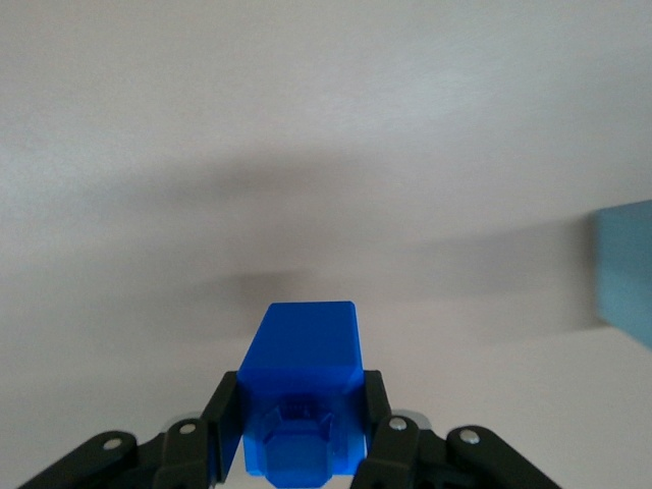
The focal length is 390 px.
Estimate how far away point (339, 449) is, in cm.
13.9
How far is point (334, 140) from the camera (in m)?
0.284
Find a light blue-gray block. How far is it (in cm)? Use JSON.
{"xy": [627, 271], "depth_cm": 27.4}
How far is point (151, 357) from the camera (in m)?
0.332
